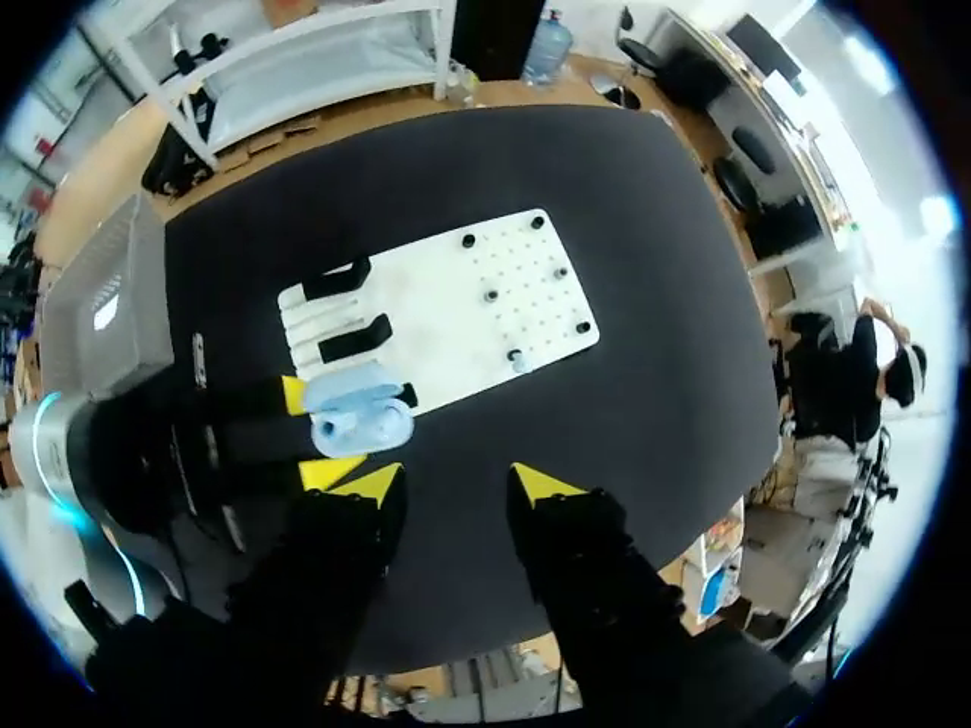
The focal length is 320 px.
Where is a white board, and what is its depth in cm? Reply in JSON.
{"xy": [452, 340], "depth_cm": 29.7}
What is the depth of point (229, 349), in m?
0.27
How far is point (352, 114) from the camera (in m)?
1.09
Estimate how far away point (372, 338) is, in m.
0.26
